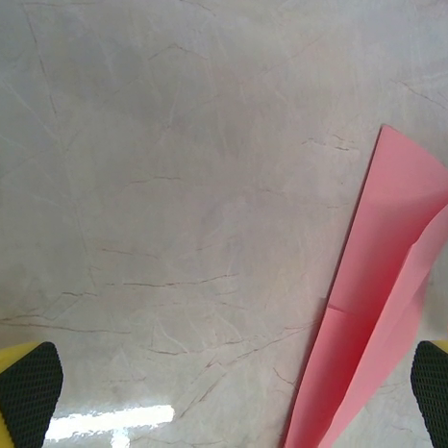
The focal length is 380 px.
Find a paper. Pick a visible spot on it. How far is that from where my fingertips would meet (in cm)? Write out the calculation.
Where the fingertips would meet: at (235, 361), depth ~ 9.3 cm
Paper: at (413, 203), depth ~ 21.5 cm
Ahead = object depth - fingertip depth = 21.5 - 9.3 = 12.2 cm
Right of the fingertips ~ 10.3 cm
Down from the fingertips ~ -4.4 cm
Straight-line distance = sqrt(ahead**2 + right**2 + down**2) = sqrt(12.2**2 + 10.3**2 + (-4.4)**2) = 16.6 cm
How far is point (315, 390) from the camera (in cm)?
17.5
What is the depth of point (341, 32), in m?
0.167
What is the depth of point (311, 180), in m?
0.163
